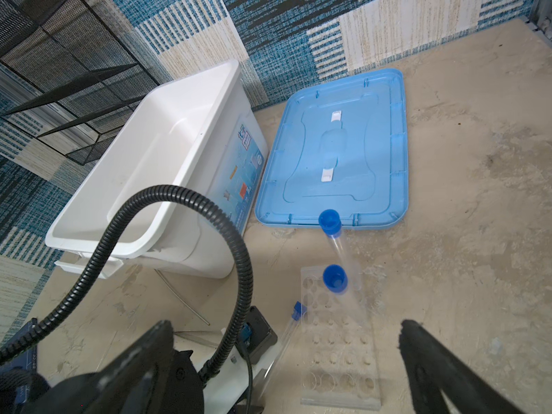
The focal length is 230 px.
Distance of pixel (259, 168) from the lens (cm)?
45.8cm
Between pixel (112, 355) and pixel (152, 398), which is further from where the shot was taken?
pixel (112, 355)
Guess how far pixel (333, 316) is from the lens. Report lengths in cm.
29.2cm
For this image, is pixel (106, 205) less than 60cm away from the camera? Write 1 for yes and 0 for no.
1
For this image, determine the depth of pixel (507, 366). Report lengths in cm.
20.8cm
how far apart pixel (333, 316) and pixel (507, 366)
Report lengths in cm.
16.6cm
